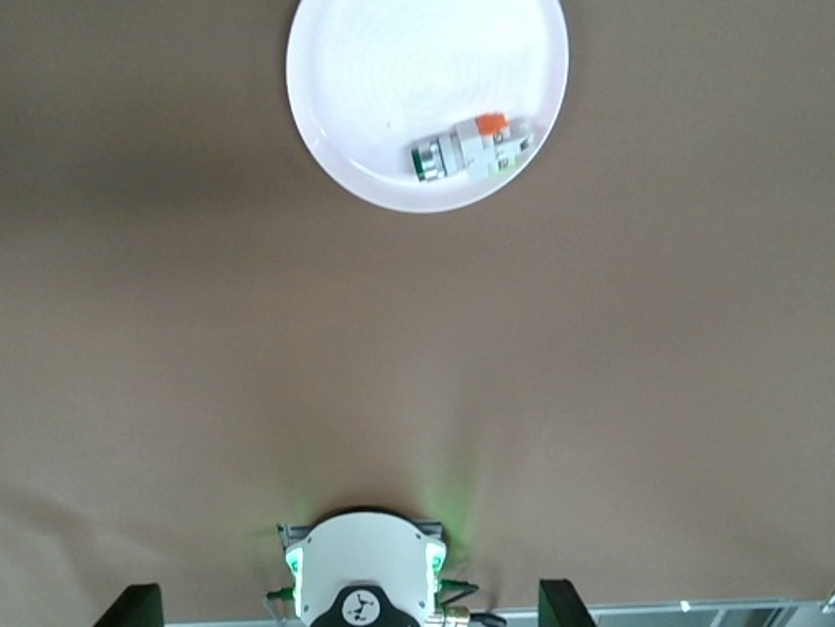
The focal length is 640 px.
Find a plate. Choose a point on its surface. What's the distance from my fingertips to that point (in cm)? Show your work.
Where the fingertips would meet: pixel (351, 593), depth ≈ 16.4 cm
Plate: pixel (401, 50), depth ≈ 41.7 cm
Forward = object depth − fingertip depth = 41.7 − 16.4 = 25.3 cm
Right of the fingertips ≈ 1.6 cm
Down from the fingertips ≈ -26.4 cm
Straight-line distance = √(forward² + right² + down²) = √(25.3² + 1.6² + (-26.4)²) = 36.6 cm
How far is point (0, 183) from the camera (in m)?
0.468
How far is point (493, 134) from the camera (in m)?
0.421
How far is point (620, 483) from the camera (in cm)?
69.6
